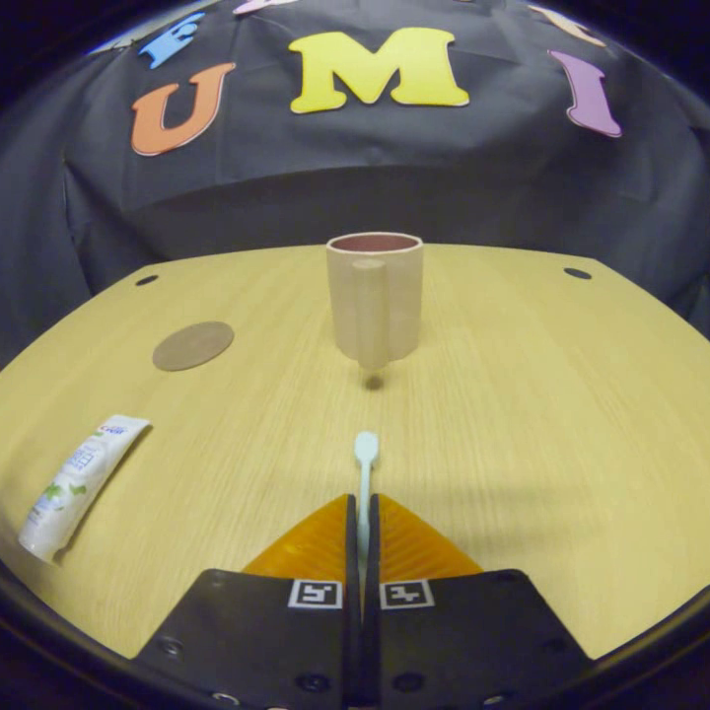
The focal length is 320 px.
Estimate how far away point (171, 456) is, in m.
0.173
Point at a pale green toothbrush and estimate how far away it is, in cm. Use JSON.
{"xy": [365, 463], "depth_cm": 16.1}
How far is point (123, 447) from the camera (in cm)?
15.9
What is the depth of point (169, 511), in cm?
13.8
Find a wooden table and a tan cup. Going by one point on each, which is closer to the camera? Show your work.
Wooden table: pixel (535, 394), depth ≈ 21.0 cm
Tan cup: pixel (375, 296), depth ≈ 19.0 cm
Comparison: 19.0 < 21.0
Closer to the camera: tan cup
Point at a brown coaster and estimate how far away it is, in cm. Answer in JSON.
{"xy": [193, 345], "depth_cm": 28.4}
